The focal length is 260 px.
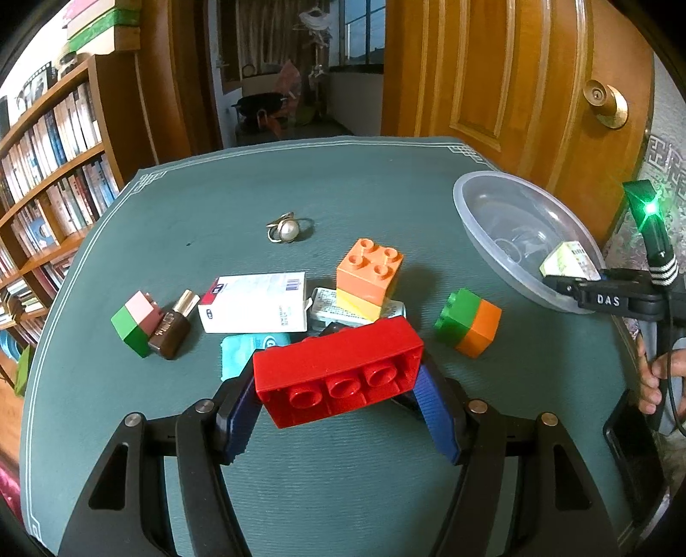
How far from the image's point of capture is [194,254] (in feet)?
0.813

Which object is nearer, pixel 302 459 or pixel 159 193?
pixel 302 459

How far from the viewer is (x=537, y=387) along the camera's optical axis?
0.513ft

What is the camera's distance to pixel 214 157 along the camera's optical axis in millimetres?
431

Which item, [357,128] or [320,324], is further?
[357,128]

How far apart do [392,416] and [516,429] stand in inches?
4.01

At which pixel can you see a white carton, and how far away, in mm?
(257, 302), 166 mm

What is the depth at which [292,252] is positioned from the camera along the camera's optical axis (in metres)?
0.250

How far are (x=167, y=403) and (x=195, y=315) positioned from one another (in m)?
0.080

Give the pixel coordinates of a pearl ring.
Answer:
(285, 229)

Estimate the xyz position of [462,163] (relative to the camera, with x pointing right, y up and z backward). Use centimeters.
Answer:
(23.2, 22.8, -41.7)

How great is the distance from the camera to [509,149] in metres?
0.403

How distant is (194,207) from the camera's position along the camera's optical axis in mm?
309

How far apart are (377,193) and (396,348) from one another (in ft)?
0.890

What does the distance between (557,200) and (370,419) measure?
0.382 m

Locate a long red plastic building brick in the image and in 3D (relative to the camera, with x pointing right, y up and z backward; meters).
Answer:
(339, 371), at (0.000, -0.030, -0.087)

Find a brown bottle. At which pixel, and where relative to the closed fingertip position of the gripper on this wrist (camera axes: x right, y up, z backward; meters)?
(174, 324), offset (-0.128, 0.005, -0.044)

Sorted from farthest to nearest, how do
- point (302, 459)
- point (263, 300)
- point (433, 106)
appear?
1. point (433, 106)
2. point (263, 300)
3. point (302, 459)

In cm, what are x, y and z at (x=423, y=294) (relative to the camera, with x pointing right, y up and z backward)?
(7.4, -0.8, -21.9)

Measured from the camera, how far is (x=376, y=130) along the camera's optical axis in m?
2.244

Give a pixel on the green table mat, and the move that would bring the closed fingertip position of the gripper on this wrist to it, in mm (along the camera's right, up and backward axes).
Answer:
(206,202), offset (-182, 150, -187)

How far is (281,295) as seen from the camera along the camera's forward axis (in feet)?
0.560
